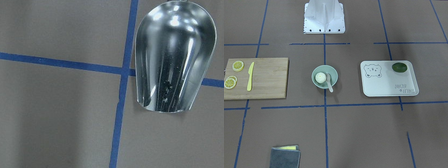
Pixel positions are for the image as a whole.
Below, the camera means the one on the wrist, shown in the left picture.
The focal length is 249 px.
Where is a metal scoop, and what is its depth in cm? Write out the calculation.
Position in the image: (174, 61)
Edge pixels: (146, 15), (215, 42)
Apparent size = sqrt((215 - 146)^2 + (42 - 15)^2) = 74 px
Real size: about 9.1 cm
Depth = focal length * real size / apparent size = 249 * 9.1 / 74 = 30.6 cm
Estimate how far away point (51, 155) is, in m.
0.36
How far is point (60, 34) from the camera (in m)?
0.36
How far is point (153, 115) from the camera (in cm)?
35.1
